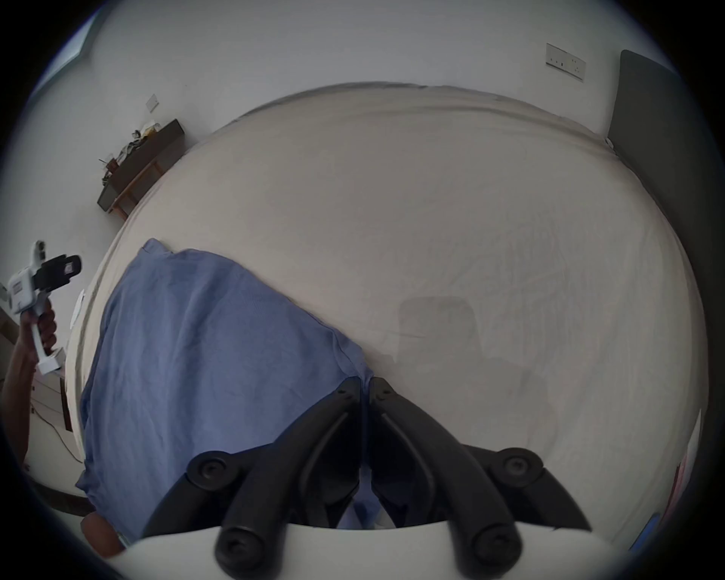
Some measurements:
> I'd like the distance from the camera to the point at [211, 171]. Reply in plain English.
Somewhere near 38.1 cm.
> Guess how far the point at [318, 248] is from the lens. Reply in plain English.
It's roughly 18.4 cm from the lens.
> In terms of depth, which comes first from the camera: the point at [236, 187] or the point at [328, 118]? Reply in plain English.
The nearer one is the point at [236, 187].
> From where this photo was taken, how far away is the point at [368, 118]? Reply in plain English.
I'd estimate 34.1 cm.
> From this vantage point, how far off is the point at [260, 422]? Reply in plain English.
Around 11.5 cm.
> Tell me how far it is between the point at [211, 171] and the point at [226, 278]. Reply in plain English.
About 40.5 cm, straight-line.
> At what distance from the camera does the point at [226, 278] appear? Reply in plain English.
18.6 cm or so.
